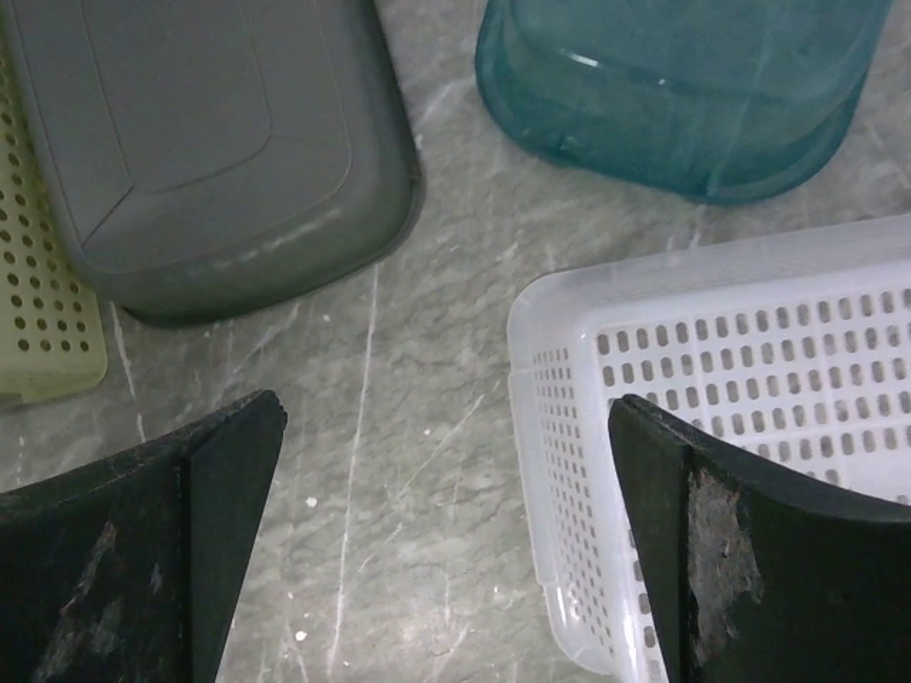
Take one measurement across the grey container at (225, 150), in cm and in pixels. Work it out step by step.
Real size ≈ 23.9 cm
Edge pixels: (44, 176), (395, 86)
Size in pixels = sqrt((395 - 44)^2 + (176 - 86)^2) = 362 px
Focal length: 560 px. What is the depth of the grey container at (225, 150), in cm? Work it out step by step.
Distance from the camera = focal length * real size / size in pixels = 560 * 23.9 / 362 = 37.0 cm
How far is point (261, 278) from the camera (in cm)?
36.8
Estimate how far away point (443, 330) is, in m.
0.39
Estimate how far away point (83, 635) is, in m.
0.07
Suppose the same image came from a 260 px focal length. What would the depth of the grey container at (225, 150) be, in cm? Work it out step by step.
Distance from the camera = focal length * real size / size in pixels = 260 * 23.9 / 362 = 17.2 cm
